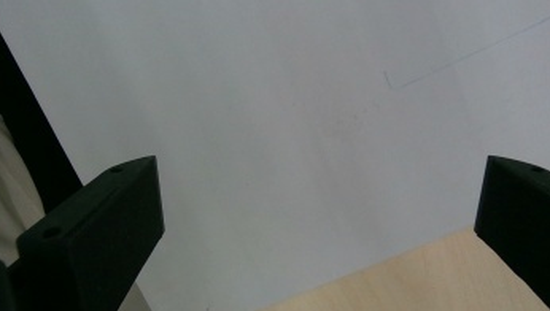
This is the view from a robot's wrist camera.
Find the depth of the surface at (317,229). -> 30.3 cm
Tell me if the surface at (433,18) is nearer to the camera than 20 cm. Reply YES or NO. -> NO
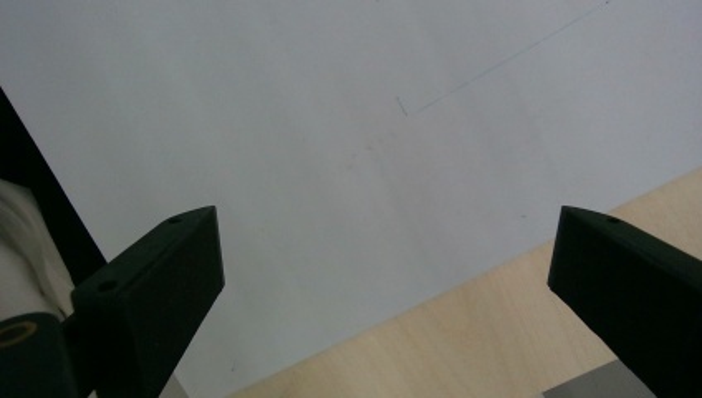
Find the depth of the surface at (379,279). -> 28.8 cm
Tell me if the surface at (633,43) is nearer to the camera than 40 cm. Reply YES or NO. -> YES
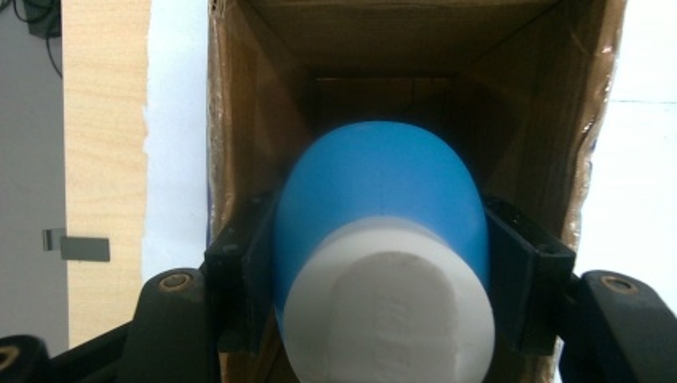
Find the depth of the surface at (462,296). -> 6.1 cm
Tell me if the surface at (316,165) is nearer to the camera than 3.6 cm. Reply YES or NO. -> NO
